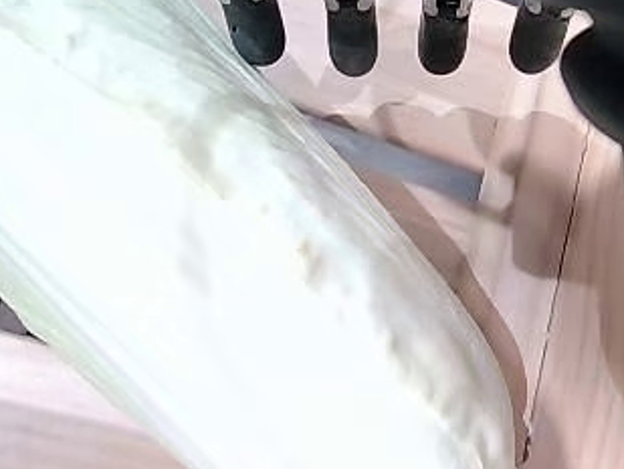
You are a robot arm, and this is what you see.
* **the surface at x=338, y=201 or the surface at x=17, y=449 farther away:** The surface at x=17, y=449
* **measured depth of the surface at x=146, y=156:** 14.0 cm
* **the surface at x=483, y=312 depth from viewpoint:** 21.5 cm
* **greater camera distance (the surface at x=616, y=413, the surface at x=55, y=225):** The surface at x=616, y=413
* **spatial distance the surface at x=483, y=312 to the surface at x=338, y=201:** 9.4 cm
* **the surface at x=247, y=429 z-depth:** 14.8 cm
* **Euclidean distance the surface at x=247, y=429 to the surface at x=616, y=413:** 11.2 cm
